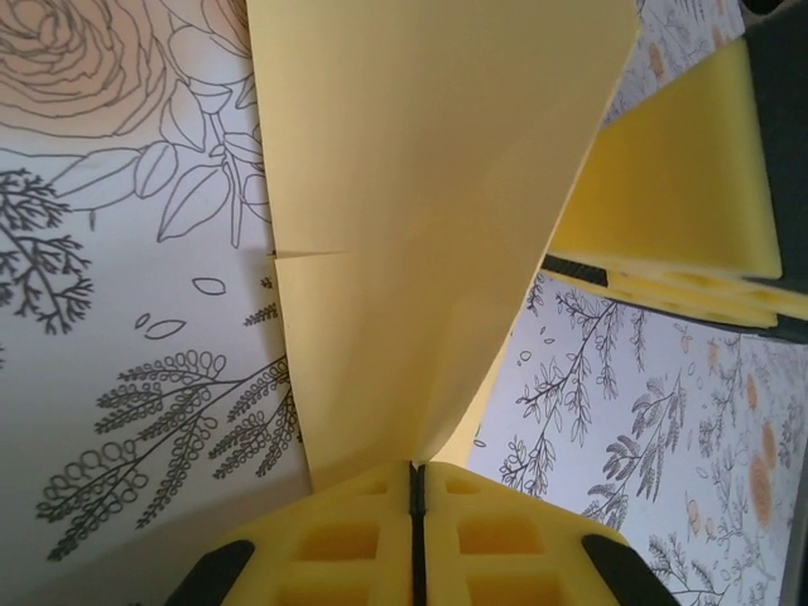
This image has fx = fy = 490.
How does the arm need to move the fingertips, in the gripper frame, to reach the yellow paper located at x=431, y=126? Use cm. 0.3 to the right, 6.1 up and 3.3 forward
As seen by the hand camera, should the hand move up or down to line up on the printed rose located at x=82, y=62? up
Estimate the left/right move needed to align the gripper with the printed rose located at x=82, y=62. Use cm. 5.2 to the left
